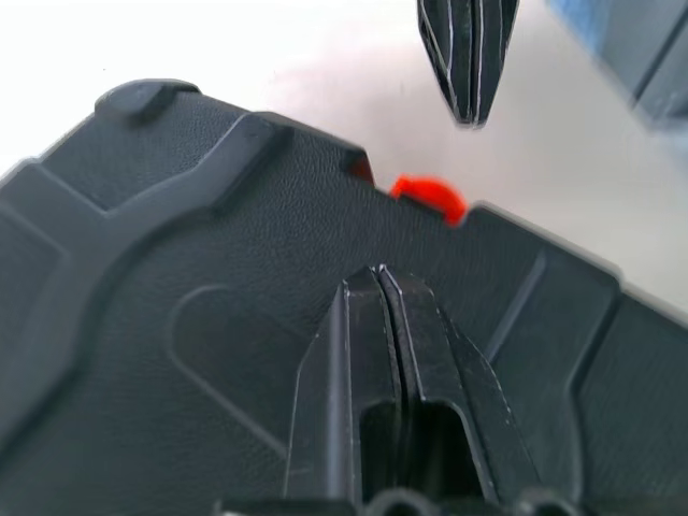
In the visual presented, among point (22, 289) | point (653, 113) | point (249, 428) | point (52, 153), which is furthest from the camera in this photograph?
point (653, 113)

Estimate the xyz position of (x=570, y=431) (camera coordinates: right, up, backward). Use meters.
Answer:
(0.047, -0.036, -0.088)

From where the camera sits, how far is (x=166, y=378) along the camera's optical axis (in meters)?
0.10

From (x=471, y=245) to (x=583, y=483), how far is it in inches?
2.20

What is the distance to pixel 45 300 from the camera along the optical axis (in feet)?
0.36

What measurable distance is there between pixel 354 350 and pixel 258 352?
4.2 centimetres

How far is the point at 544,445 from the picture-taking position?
0.09 m

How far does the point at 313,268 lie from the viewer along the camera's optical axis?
4.30 inches

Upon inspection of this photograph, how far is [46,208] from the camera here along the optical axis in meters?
0.13

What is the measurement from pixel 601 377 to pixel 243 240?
0.300 ft

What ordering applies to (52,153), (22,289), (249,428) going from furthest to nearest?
(52,153) → (22,289) → (249,428)

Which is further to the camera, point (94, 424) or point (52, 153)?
point (52, 153)

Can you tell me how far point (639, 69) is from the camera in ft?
0.63

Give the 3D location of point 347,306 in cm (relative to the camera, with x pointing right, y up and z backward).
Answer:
(0.1, -0.8, -7.4)

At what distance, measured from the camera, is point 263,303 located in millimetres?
106

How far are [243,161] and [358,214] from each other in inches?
1.57

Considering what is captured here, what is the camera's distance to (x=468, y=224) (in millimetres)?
110

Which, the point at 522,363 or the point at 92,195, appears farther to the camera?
the point at 92,195

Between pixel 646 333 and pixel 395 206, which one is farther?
pixel 395 206

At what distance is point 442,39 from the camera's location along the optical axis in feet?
0.44

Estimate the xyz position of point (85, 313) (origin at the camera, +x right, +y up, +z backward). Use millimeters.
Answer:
(-66, -14, -108)

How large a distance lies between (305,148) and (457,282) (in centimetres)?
5.9
